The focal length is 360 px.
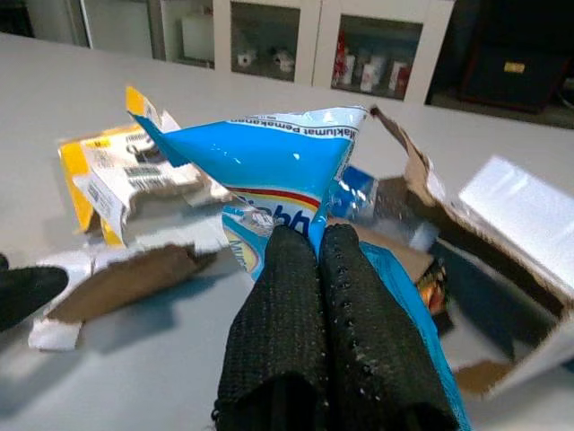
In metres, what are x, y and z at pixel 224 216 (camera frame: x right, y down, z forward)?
(-0.028, 0.003, 0.166)

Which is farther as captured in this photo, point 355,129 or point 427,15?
point 427,15

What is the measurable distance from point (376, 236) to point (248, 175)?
0.18 metres

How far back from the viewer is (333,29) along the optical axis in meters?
1.14

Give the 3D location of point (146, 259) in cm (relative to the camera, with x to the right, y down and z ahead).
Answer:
(-8.4, 3.0, 21.8)

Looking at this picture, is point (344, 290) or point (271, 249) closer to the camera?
point (344, 290)

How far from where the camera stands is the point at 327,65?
1.20 meters

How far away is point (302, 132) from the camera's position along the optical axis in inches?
3.94

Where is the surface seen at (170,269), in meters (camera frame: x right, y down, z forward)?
(-0.074, 0.039, 0.231)

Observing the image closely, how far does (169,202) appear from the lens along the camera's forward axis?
26.0cm

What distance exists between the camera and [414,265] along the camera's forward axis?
9.33 inches

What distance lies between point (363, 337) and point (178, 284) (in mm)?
229

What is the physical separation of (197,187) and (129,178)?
0.05m

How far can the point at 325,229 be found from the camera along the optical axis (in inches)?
4.06

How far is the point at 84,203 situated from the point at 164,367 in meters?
0.15

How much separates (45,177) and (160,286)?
228mm

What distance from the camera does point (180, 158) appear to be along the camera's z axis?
0.333 feet

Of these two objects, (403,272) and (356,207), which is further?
(356,207)

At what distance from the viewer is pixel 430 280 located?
0.723ft

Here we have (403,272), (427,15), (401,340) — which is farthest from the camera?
(427,15)

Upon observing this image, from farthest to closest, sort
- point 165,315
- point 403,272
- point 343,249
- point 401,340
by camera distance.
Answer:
point 165,315 → point 403,272 → point 343,249 → point 401,340

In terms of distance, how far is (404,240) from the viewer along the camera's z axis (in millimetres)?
276
